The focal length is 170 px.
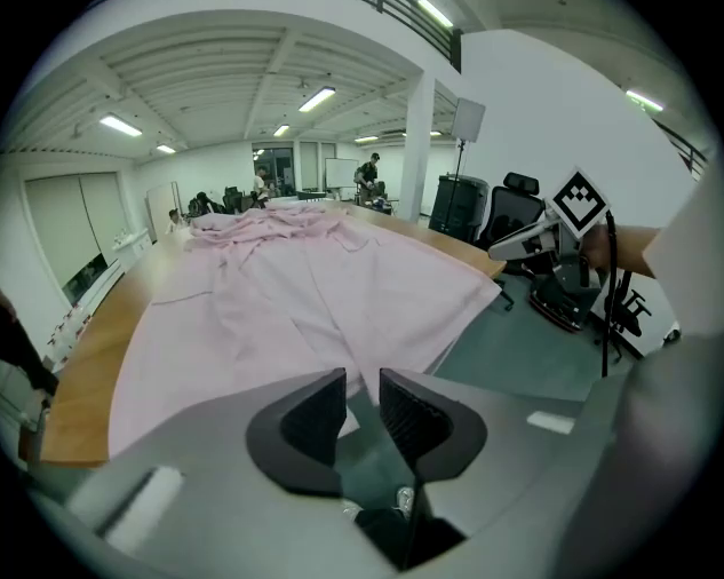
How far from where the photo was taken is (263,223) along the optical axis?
54.2 centimetres

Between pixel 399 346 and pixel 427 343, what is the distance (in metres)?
0.036

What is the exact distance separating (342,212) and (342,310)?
1.566ft

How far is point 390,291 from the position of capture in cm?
25.8

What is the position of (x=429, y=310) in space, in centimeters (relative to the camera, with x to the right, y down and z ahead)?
(9.2, 2.9, 22.7)

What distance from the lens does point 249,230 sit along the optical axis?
0.444 metres

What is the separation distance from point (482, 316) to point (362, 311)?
164.3 centimetres

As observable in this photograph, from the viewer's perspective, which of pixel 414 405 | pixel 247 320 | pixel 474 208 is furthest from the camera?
pixel 474 208

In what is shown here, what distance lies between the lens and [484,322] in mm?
1355

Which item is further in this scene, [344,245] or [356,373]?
[344,245]

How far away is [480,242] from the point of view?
5.113 feet

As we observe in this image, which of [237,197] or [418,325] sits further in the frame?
[237,197]

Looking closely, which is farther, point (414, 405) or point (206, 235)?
point (206, 235)

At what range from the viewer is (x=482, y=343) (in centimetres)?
117.0

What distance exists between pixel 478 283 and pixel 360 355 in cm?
24.8

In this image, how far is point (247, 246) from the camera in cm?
37.4

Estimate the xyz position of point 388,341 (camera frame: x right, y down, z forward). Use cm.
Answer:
(2.9, 5.7, 18.5)

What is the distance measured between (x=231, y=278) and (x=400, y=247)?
343mm

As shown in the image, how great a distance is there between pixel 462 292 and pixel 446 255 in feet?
0.446

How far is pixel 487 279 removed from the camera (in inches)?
11.52

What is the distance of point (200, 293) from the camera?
8.65 inches

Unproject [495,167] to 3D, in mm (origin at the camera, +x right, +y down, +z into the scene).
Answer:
(1925, -1735, 1792)

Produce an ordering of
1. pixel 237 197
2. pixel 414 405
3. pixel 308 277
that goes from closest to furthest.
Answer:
pixel 414 405 < pixel 308 277 < pixel 237 197
